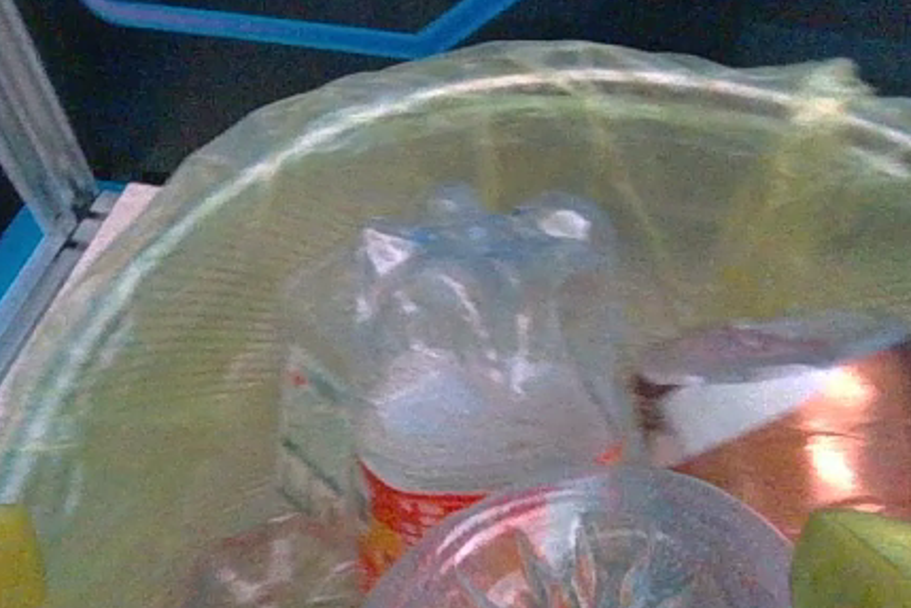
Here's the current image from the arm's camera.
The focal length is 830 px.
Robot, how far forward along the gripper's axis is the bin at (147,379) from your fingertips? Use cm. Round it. The axial distance from the jaws to the bin at (147,379) is 10 cm.
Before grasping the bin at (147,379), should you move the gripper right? no
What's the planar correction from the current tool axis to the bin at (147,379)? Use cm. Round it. In gripper coordinates, pointing the fingers straight at the bin at (147,379) calls for a shift of 6 cm to the left and 5 cm down.
